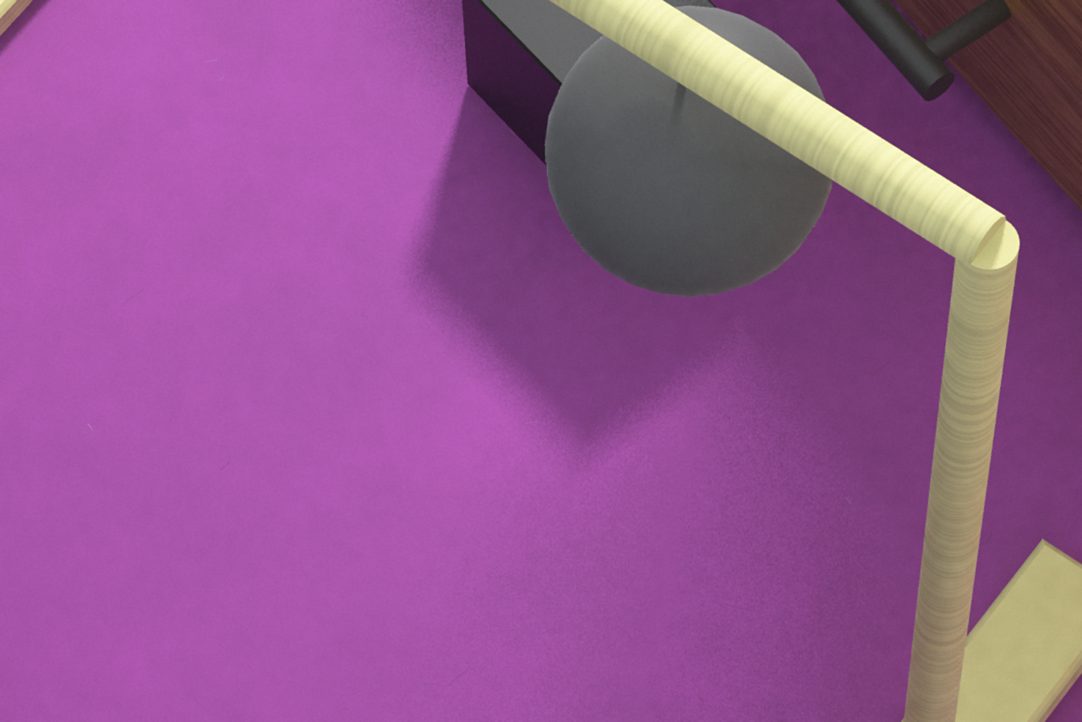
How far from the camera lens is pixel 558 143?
1.147 m

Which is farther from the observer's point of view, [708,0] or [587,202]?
[708,0]

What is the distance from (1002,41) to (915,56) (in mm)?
38

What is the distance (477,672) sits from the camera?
55.13 inches

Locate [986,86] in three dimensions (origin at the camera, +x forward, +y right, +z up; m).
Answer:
(1.453, 0.128, 0.079)

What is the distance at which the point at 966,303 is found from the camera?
1.110m

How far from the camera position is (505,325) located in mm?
1449

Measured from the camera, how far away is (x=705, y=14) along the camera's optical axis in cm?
114.8

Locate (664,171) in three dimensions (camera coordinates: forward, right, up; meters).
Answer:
(1.129, 0.028, 0.042)

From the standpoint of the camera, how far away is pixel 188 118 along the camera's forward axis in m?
1.483

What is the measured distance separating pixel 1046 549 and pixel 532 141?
196 millimetres

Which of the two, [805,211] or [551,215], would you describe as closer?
[805,211]

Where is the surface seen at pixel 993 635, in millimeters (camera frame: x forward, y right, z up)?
(1389, 124, -75)

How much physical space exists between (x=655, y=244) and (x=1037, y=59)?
30.0 cm

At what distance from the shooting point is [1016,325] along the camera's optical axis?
4.744 feet

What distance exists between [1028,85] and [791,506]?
0.447 ft

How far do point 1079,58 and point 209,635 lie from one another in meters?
0.289

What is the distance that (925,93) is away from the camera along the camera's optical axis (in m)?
1.395

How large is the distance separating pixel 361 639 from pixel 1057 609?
19.3 cm

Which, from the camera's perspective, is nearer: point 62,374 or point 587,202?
point 587,202

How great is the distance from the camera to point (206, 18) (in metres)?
1.498
